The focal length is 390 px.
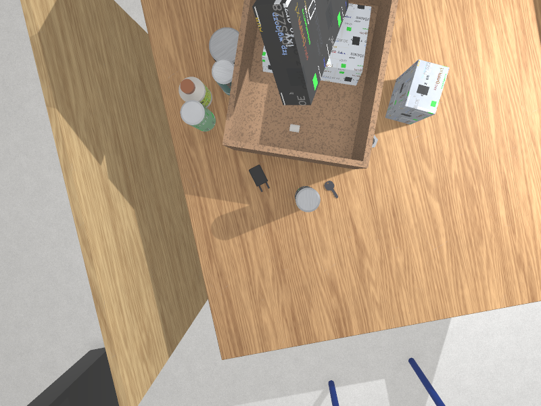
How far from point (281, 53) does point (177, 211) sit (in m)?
0.988

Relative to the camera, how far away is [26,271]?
1.846 m

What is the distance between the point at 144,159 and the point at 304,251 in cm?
62.0

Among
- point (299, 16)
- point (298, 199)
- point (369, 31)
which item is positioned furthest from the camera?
point (369, 31)

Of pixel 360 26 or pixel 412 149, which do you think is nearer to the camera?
pixel 360 26

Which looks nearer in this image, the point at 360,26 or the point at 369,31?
the point at 360,26

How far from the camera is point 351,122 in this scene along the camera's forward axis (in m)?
0.950

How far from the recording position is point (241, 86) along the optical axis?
2.764 feet

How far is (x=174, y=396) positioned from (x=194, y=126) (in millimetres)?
1496

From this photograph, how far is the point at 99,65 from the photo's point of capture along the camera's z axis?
1.069 m

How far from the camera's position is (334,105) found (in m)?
0.950

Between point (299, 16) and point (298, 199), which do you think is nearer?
point (299, 16)

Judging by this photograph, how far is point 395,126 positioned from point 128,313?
783 millimetres

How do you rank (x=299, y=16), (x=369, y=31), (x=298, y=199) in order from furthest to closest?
1. (x=369, y=31)
2. (x=298, y=199)
3. (x=299, y=16)

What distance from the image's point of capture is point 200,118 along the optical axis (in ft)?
2.745

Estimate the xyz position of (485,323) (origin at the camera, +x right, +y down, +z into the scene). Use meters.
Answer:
(0.963, 0.541, 1.758)

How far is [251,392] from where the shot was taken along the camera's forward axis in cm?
183.4

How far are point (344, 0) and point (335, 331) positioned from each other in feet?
2.512

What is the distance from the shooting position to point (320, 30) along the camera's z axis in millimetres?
694

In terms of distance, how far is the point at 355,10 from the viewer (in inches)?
34.12

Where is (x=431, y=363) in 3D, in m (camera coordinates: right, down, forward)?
(0.730, 0.727, 1.783)

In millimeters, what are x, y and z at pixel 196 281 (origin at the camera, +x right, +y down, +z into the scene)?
(-292, 308, 1548)

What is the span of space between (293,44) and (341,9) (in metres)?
0.275
